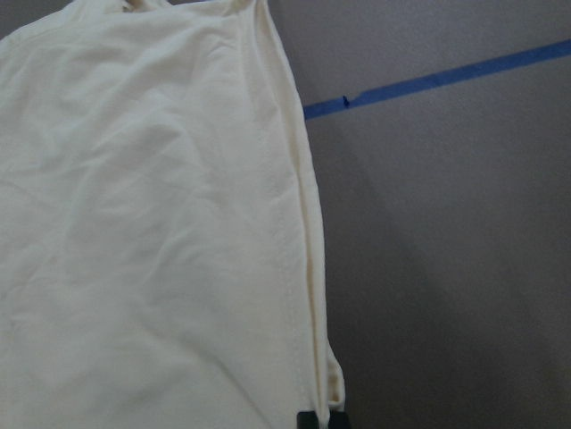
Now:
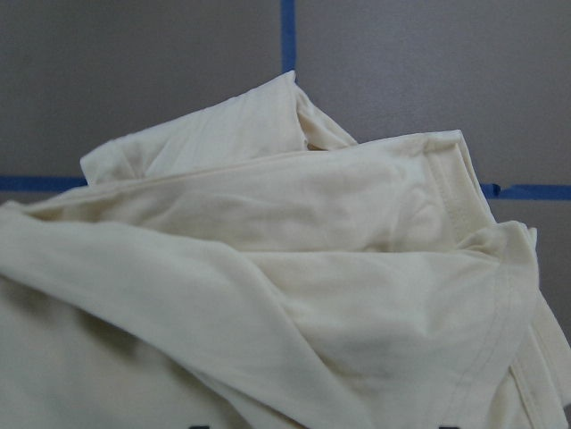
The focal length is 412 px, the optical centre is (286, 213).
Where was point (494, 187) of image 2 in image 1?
[344, 99]
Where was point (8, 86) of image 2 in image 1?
out of view
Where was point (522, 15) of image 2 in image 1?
out of view
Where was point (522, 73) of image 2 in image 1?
out of view
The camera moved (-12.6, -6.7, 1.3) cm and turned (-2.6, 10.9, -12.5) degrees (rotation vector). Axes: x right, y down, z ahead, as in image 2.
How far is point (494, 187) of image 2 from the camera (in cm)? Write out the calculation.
In image 1: (344, 99)
Lens distortion: small
Without the rotation = (344, 99) rotated by (2.6, -10.9, 12.5) degrees = (291, 87)
Parallax in x = 291 - 494 = -203 px
Pixels from centre = 291 - 286 = 5 px
Depth = (focal length * move right - pixels from centre * move ahead) / parallax = (412 * (-12.6) - 5 * 1.3) / (-203) = (-5191.2 - 6.5) / (-203) = -5197.7 / (-203) = 25.6 cm
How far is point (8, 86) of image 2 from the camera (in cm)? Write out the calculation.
In image 1: out of view, so can't triangulate
Depth by eye ≈ 27.0 cm
